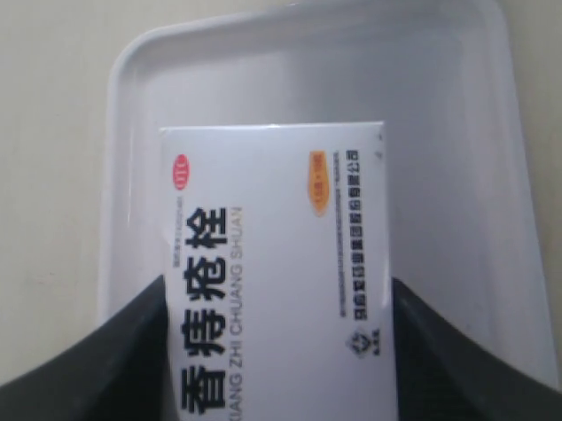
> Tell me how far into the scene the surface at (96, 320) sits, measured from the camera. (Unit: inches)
9.0
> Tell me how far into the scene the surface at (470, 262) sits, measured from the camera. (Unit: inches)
7.2
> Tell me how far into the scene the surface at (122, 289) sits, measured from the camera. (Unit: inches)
8.8
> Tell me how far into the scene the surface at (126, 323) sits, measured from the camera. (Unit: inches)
3.4
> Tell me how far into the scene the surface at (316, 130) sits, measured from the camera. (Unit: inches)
3.9
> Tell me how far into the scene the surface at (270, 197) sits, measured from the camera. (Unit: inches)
3.9
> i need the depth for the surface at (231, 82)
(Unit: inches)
8.7
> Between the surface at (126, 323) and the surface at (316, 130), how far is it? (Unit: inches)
2.2
